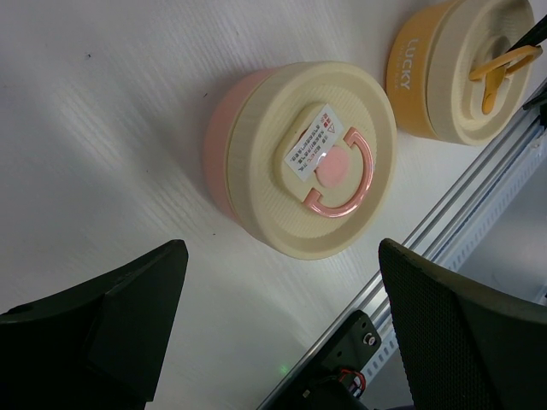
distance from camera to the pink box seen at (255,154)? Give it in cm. That's 16.3 cm.
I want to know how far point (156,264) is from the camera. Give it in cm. Maybe 11.6 cm.
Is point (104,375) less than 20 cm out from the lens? yes
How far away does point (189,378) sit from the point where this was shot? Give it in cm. Roughly 25.7 cm from the viewpoint.
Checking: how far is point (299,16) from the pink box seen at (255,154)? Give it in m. Somewhere around 0.126 m.
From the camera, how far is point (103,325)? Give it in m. 0.083 m from the camera.
